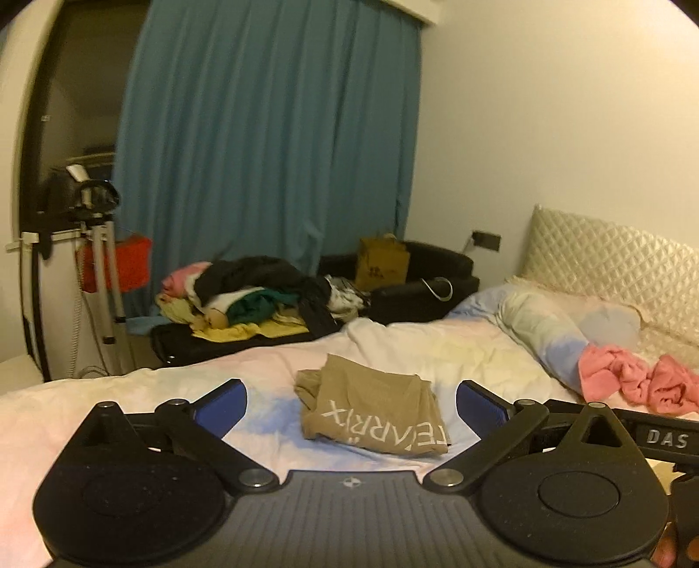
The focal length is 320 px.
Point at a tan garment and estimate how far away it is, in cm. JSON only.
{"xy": [355, 405], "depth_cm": 62.7}
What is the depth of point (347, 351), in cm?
86.0
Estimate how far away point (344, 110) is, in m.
1.58
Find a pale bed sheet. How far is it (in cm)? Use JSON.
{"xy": [450, 351], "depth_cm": 93.3}
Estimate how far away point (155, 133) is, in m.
1.19
